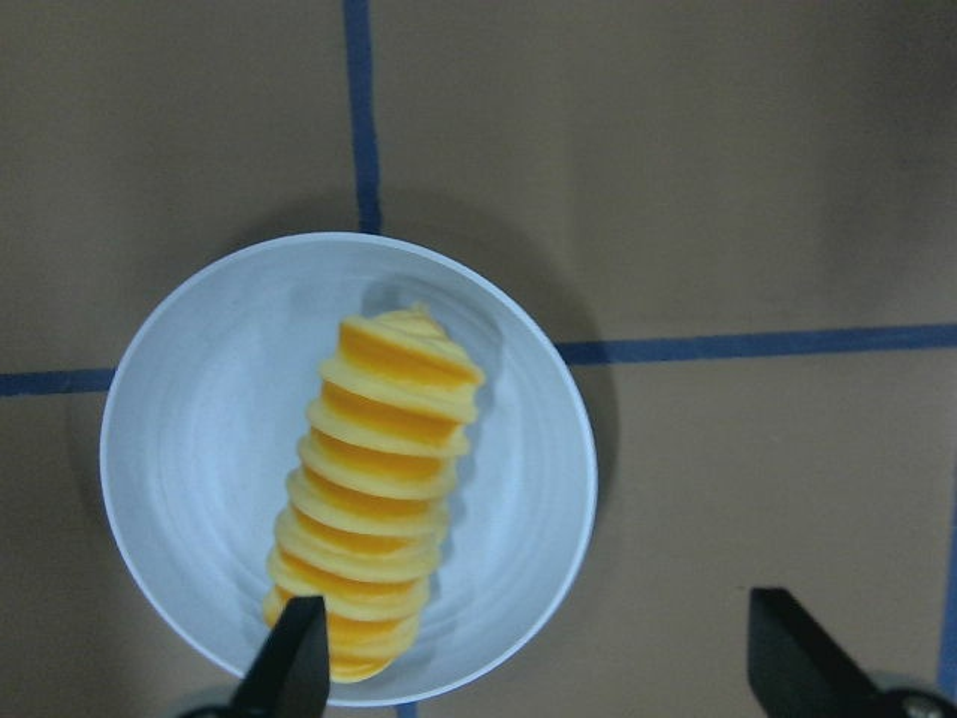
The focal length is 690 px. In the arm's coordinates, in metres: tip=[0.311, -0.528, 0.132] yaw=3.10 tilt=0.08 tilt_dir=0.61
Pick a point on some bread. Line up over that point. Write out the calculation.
Bread: at (376, 471)
Going straight down, the gripper lands at: (532, 455)
Gap right in the picture ≈ -0.057 m
Gap up in the picture ≈ 0.005 m (measured in the arm's xy plane; from this camera angle, the point appears below the landing spot)
Picture right, in the arm's axes = (cos(yaw), sin(yaw)) = (cos(3.10), sin(3.10)) = (-0.999, 0.042)
Picture up, in the arm's axes = (-sin(yaw), cos(yaw)) = (-0.042, -0.999)
Move = gap right × picture right + gap up × picture up = -0.057 × (-0.999, 0.042) + 0.005 × (-0.042, -0.999) = (0.057, -0.007) m
Goal = tip + move = (0.311, -0.528) + (0.057, -0.007) = (0.368, -0.535) m
Distance to move = √(0.057² + (-0.007)²) = 0.057 m
Lined up before the move (within 0.02 m)? 0.057 ≥ 0.02, so no
